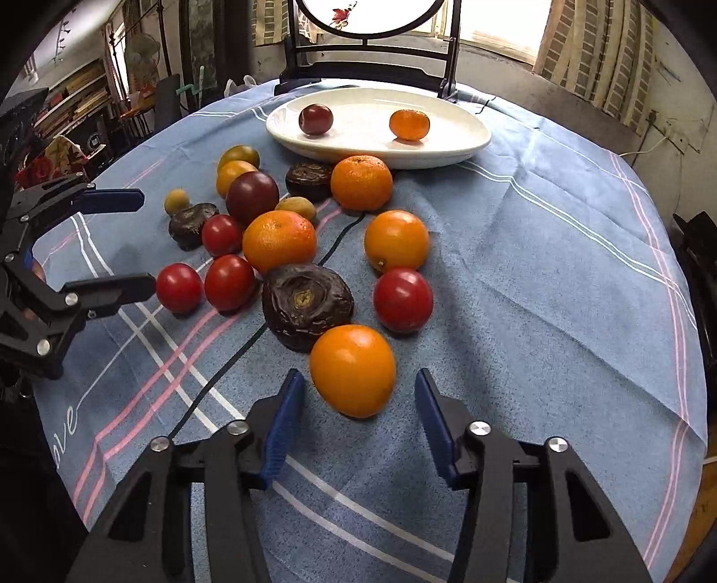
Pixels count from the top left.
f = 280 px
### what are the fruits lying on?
a table covered with a cloth

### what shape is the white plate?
the plate is oval.

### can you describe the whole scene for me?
a bunch of orange, red and dark round fruits or vegetables are spread over a blue cloth with pink and white stripes. behind them is a white plate with two small items on it, and dark gripper jaws show at the bottom and left. there's a window with curtains in the background.

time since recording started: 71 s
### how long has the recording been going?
it's been going for 71 seconds.

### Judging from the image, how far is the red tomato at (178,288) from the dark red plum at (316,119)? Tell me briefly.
Approximately 22.9 cm.

